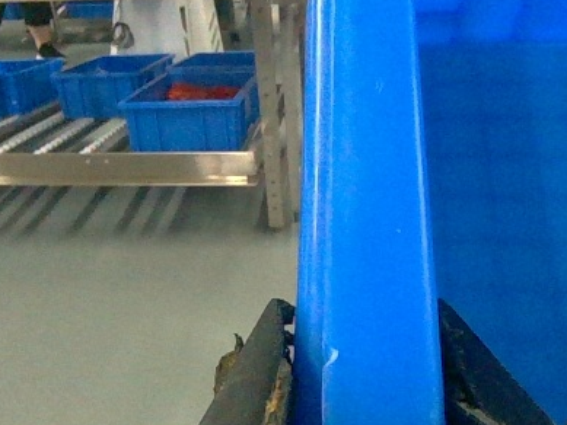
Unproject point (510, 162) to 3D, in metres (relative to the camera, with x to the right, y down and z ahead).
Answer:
(0.102, -0.023, 0.258)

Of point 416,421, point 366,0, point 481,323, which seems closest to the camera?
point 416,421

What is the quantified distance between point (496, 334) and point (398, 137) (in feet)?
0.55

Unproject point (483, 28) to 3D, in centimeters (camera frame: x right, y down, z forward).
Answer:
(9.7, -9.0, 27.7)

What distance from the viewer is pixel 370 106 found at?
0.296ft

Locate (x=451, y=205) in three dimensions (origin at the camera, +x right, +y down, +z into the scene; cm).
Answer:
(7.3, -0.3, 25.2)

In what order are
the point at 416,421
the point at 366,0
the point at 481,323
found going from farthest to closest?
the point at 481,323 → the point at 366,0 → the point at 416,421

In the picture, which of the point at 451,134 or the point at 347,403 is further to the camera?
the point at 451,134

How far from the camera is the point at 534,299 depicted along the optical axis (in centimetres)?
23.3

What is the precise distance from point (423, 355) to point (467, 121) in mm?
214

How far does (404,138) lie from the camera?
0.09 meters

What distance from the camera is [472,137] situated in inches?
10.39

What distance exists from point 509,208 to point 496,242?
0.02 meters

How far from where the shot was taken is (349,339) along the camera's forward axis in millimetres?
76

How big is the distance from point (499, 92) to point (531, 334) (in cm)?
11.4

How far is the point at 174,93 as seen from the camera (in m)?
2.09

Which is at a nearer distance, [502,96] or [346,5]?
[346,5]

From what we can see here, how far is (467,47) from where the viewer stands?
28.4cm

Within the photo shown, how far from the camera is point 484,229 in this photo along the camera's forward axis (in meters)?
0.25

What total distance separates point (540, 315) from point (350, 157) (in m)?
0.18

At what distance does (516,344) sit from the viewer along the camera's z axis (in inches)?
8.94

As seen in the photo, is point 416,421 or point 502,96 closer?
point 416,421

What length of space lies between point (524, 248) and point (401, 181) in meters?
0.18
